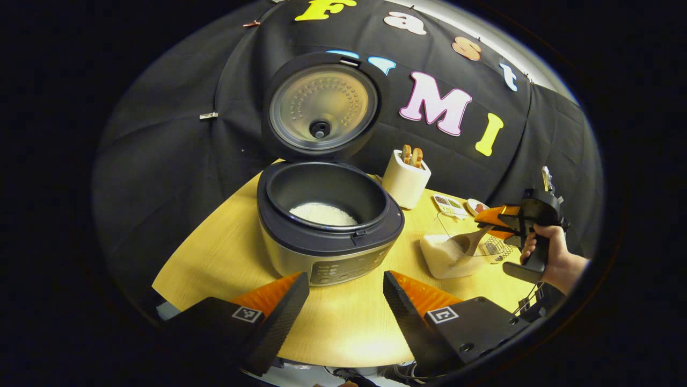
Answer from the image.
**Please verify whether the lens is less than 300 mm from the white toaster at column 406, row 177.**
nope

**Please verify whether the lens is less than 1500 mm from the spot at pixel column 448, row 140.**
yep

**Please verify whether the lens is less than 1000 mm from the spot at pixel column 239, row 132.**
yep

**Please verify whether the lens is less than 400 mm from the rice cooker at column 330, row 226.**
yep

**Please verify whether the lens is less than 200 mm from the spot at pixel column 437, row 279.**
nope

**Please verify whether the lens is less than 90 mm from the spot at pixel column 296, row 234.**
nope

